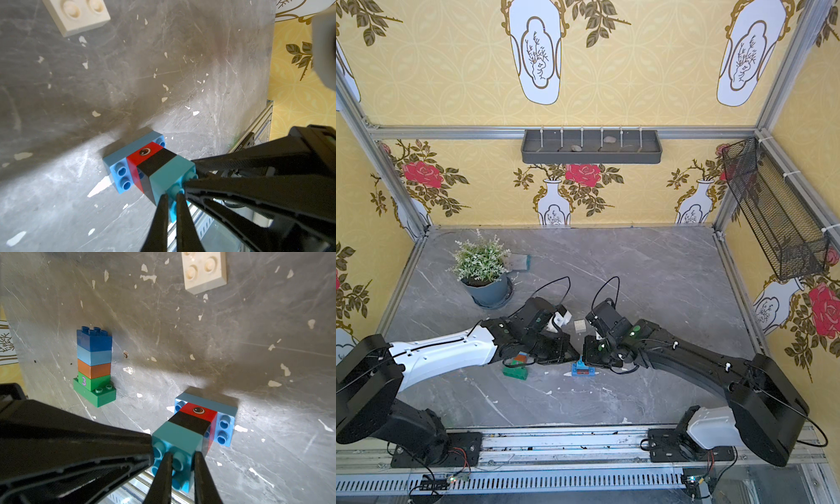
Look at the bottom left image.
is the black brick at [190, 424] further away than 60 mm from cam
Yes
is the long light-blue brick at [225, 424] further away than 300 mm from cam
No
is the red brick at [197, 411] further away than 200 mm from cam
No
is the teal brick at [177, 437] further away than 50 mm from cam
Yes
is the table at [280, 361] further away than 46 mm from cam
Yes
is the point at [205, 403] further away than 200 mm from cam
No
